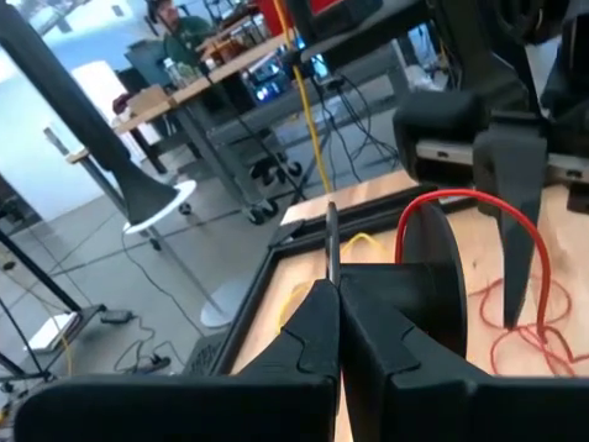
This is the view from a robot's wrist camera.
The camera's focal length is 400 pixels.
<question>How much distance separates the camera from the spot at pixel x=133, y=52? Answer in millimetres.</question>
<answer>3447 mm from the camera.</answer>
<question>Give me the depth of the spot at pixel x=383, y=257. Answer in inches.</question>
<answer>Its depth is about 21.7 in.</answer>
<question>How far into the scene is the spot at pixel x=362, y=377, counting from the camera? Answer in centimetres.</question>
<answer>7.5 cm from the camera.</answer>
